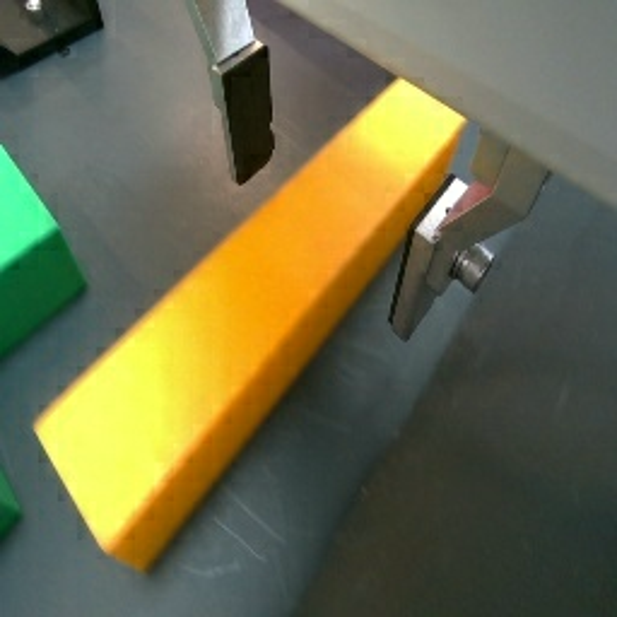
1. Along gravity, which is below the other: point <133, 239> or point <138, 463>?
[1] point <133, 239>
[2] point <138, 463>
[1]
